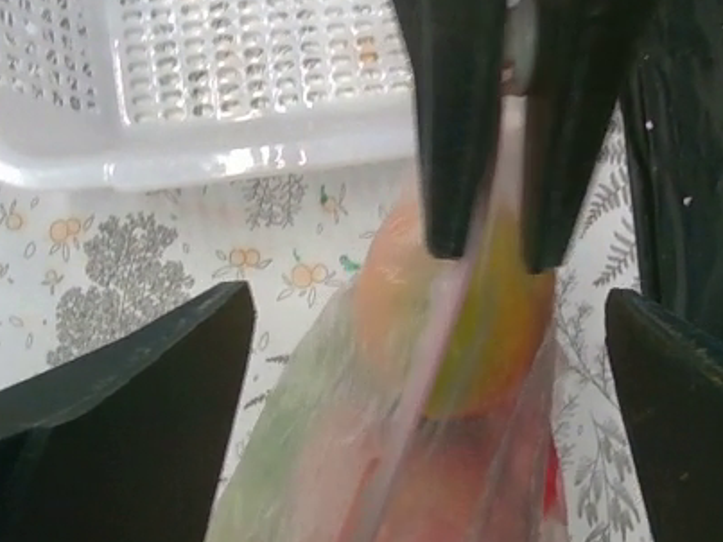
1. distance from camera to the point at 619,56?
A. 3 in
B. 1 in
A
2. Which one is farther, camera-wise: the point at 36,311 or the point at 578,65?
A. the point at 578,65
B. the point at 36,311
B
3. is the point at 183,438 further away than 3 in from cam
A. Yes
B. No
A
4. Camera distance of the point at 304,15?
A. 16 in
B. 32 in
A
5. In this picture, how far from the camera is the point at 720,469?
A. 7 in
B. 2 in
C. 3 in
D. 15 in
C
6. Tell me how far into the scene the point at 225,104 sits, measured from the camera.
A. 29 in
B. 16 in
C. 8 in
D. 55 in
B
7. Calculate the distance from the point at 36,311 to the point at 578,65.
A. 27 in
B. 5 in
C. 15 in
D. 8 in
C
